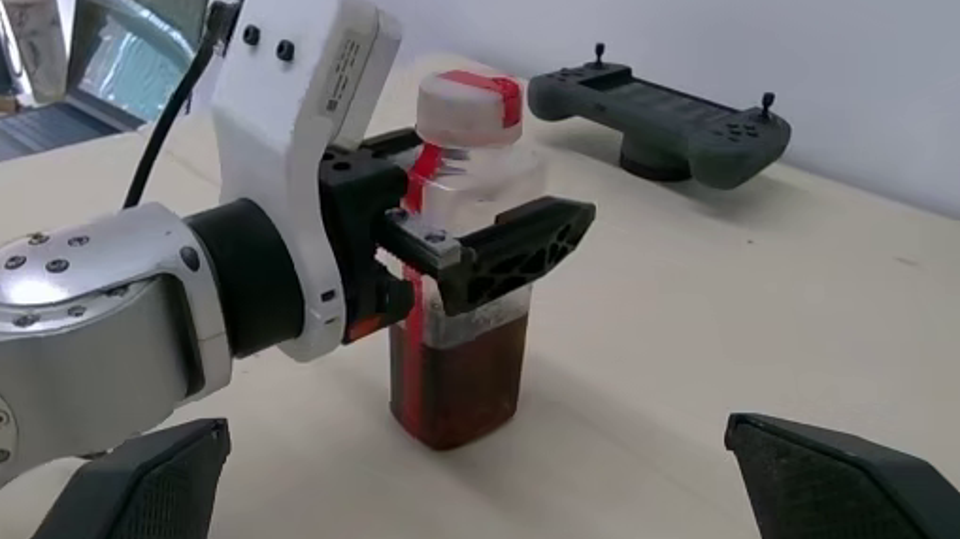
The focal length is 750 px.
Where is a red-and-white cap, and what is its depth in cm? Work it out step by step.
Pixel: (466, 108)
Edge pixels: (417, 108), (521, 108)
Size in pixels = 521 - 417 = 104 px
True size: about 3.7 cm
Distance = focal length * true size / size in pixels = 750 * 3.7 / 104 = 26.7 cm
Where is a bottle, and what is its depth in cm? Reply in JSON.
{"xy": [455, 366], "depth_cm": 31.6}
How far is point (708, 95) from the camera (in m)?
0.665
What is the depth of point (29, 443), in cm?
19.7
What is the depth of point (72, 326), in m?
0.190
